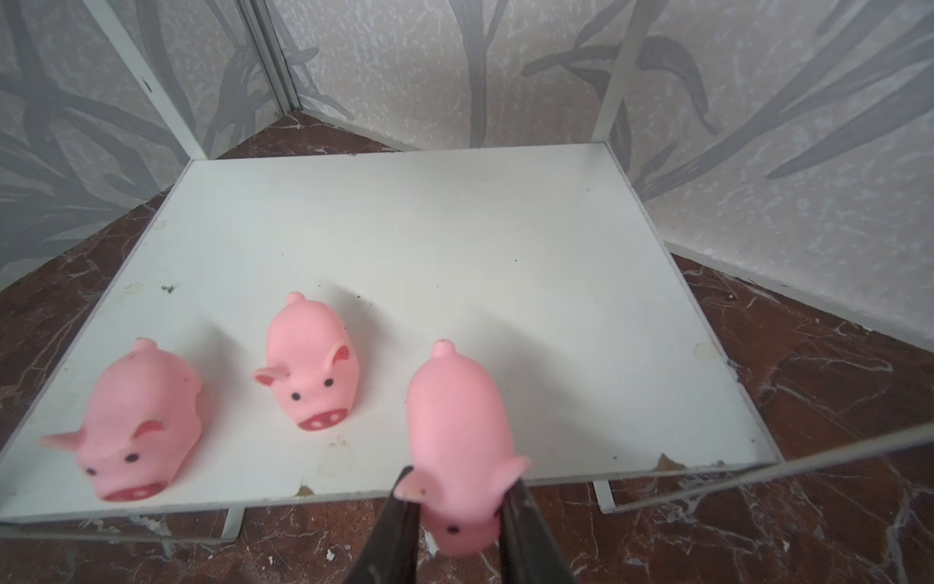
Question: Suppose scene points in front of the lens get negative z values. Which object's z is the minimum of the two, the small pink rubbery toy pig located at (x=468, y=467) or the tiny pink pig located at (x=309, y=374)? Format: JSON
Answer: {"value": "the tiny pink pig"}

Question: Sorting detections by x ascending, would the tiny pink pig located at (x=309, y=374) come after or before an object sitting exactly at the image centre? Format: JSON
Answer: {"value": "before"}

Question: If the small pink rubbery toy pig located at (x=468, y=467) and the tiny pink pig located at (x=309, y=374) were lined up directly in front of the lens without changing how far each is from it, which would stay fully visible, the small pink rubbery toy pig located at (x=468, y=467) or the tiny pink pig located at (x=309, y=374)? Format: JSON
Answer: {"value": "the small pink rubbery toy pig"}

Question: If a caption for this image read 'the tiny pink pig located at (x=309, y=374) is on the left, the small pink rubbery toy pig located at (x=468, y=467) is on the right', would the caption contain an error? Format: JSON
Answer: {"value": "no"}

